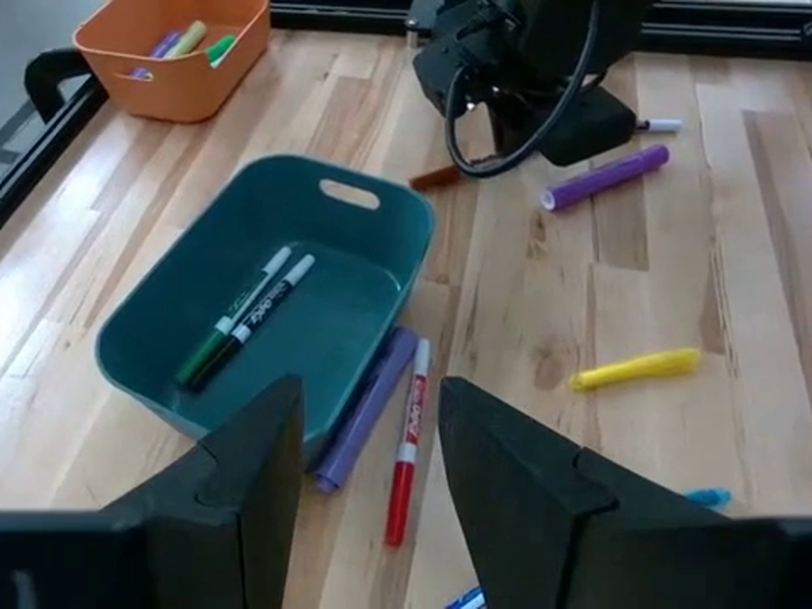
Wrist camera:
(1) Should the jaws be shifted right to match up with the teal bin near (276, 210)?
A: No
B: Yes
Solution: A
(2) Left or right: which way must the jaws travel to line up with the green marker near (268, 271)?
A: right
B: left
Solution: B
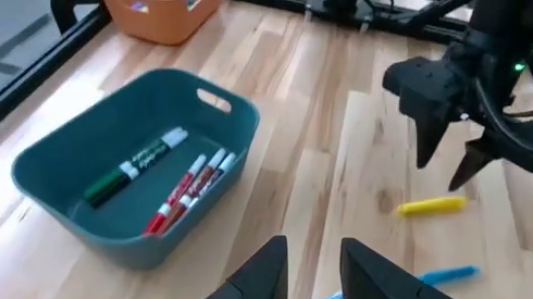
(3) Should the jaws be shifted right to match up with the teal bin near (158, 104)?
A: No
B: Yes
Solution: A
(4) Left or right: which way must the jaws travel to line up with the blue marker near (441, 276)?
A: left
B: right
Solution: B
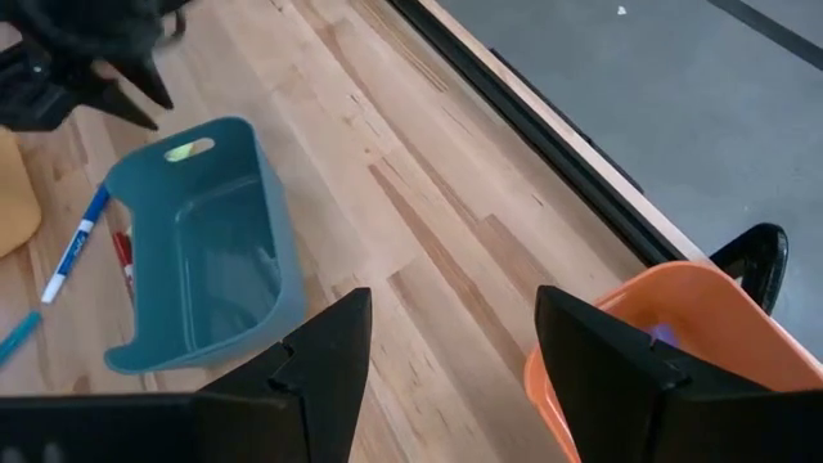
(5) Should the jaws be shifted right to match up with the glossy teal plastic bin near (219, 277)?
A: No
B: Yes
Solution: A
